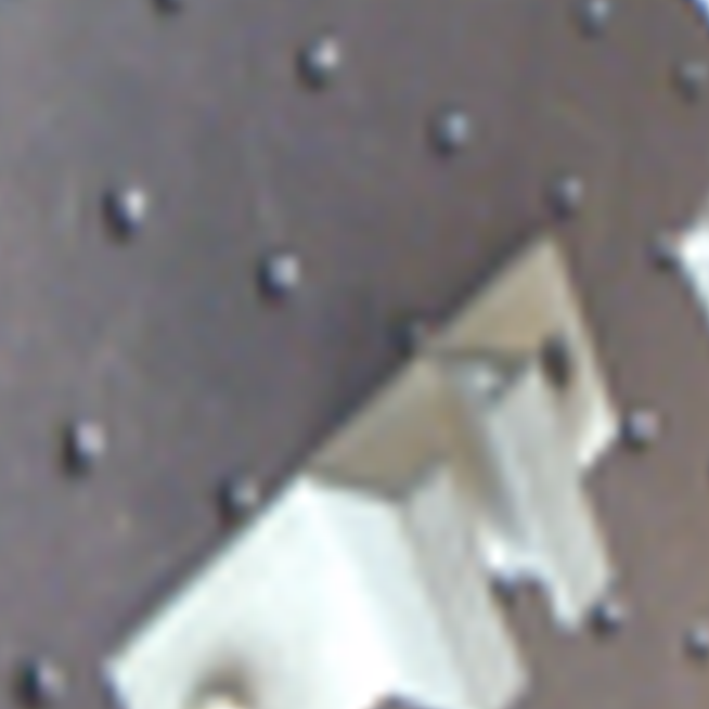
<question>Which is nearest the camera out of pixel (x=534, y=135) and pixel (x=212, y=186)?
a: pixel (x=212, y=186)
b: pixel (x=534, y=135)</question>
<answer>a</answer>
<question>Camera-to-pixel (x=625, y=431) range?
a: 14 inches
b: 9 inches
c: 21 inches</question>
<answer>b</answer>
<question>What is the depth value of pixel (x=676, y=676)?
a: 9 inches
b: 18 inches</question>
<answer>a</answer>
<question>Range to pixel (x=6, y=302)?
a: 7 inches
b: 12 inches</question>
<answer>a</answer>
